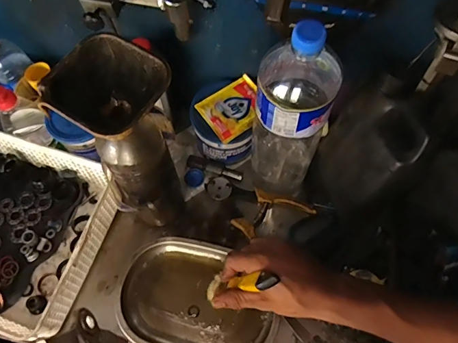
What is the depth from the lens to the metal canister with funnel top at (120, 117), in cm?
47.0
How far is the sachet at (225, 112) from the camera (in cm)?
57.8
